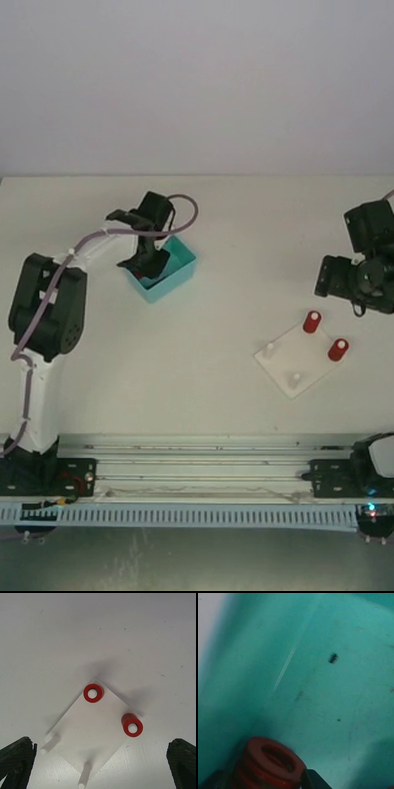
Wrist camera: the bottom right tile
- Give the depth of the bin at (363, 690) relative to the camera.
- The bin at (363, 690) sits about 11.2 centimetres away.
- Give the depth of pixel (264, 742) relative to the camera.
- Pixel (264, 742) sits about 10.4 centimetres away.
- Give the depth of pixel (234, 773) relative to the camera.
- Pixel (234, 773) sits about 9.6 centimetres away.
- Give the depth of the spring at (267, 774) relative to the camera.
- The spring at (267, 774) sits about 8.9 centimetres away.
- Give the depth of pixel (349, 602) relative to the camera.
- Pixel (349, 602) sits about 10.8 centimetres away.
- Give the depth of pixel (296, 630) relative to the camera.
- Pixel (296, 630) sits about 11.1 centimetres away.
